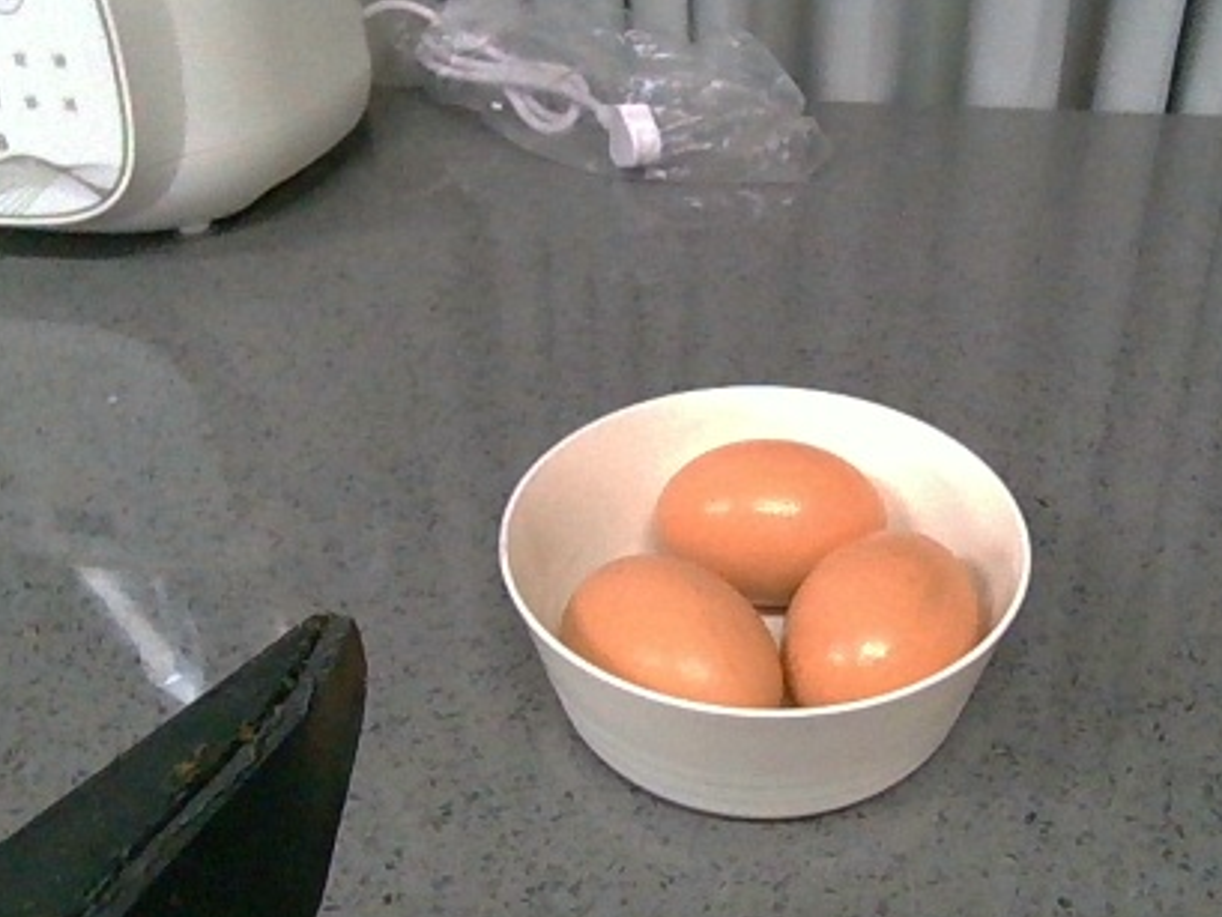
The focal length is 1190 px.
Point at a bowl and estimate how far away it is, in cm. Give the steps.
Position in the image: (581, 506)
Edges: (560, 694), (996, 477)
Apparent size = sqrt((996 - 560)^2 + (694 - 477)^2) = 487 px
Actual size ≈ 11.4 cm
Depth = focal length * actual size / apparent size = 1190 * 11.4 / 487 = 27.9 cm
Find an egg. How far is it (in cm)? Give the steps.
Position in the image: (885, 610)
Edges: (783, 638), (974, 590)
Apparent size = sqrt((974 - 783)^2 + (638 - 590)^2) = 197 px
Actual size ≈ 4.3 cm
Depth = focal length * actual size / apparent size = 1190 * 4.3 / 197 = 26.0 cm
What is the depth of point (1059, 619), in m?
0.314
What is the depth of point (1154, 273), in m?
0.509
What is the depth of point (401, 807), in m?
0.258
